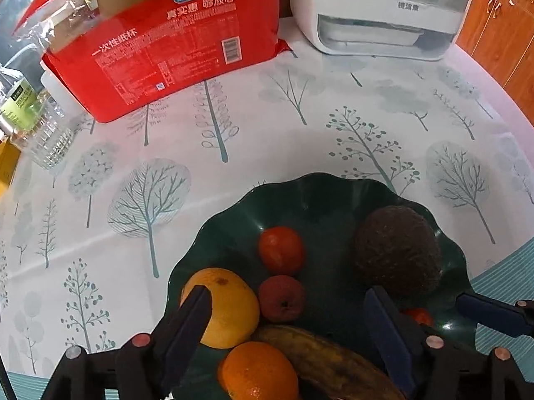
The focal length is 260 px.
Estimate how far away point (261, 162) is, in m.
0.24
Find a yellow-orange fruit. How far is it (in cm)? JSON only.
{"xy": [226, 308], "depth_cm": 14.0}
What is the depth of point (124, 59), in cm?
19.9
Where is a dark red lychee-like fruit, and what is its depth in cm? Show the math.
Position in the image: (281, 298)
Edges: (281, 274), (281, 323)
Apparent span = 323 - 274 = 49 px
Actual span ~ 3.2 cm
Depth = focal length * actual span / apparent span = 260 * 3.2 / 49 = 17.0 cm
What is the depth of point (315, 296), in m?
0.18
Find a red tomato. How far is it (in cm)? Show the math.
Position in the image: (281, 250)
Edges: (258, 251), (304, 251)
Apparent span = 304 - 258 = 46 px
Actual span ~ 3.2 cm
Depth = focal length * actual span / apparent span = 260 * 3.2 / 46 = 18.1 cm
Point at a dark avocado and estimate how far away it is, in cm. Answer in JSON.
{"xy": [398, 256], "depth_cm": 14.5}
